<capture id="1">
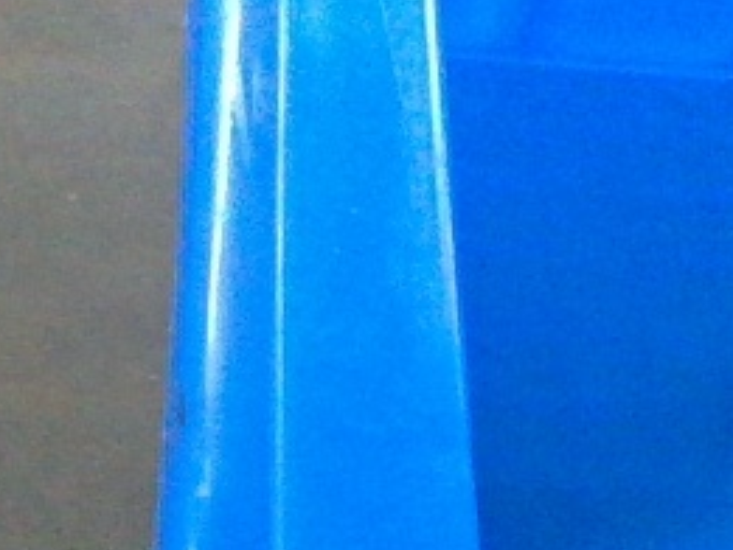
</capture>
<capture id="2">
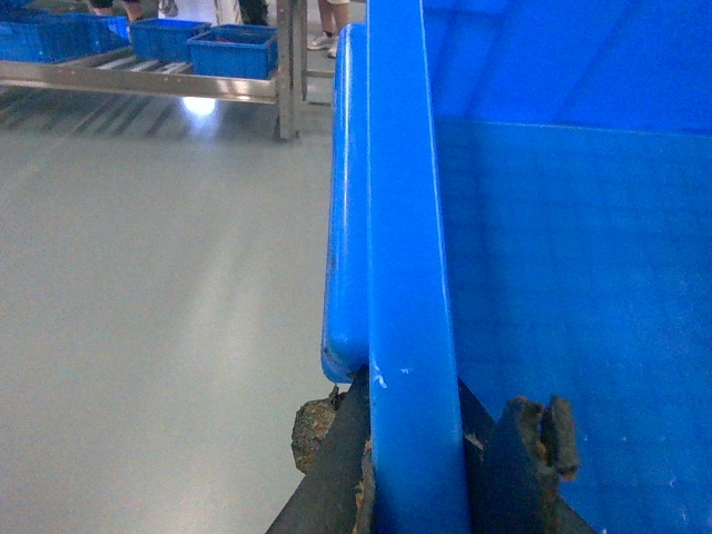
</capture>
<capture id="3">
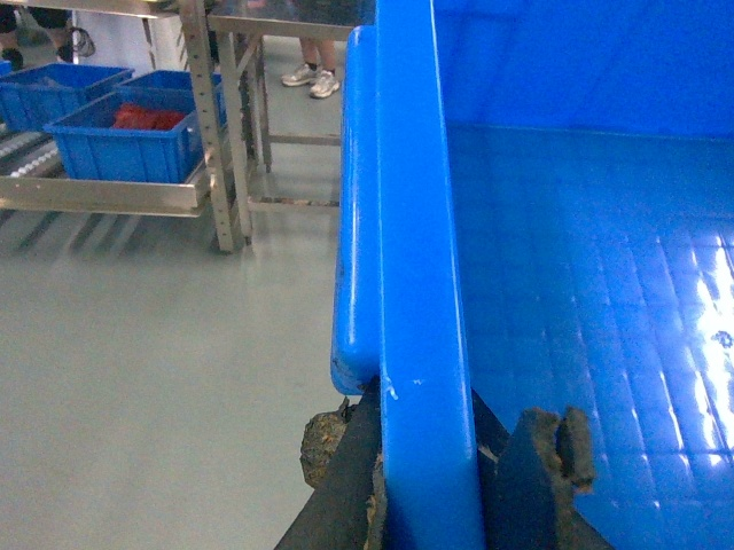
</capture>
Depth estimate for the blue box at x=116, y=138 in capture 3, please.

Maybe 48.2 inches.

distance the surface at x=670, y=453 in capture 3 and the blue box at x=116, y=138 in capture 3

Roughly 54.3 inches in a straight line.

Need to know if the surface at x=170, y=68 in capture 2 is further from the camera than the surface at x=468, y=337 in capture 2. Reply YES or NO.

YES

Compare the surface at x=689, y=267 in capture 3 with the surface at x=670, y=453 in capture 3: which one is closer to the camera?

Pretty sure it's the surface at x=670, y=453 in capture 3.

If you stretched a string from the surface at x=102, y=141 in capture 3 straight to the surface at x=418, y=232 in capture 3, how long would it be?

Around 55.3 inches, point to point.

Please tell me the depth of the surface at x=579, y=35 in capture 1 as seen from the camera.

Close to 12.0 inches.

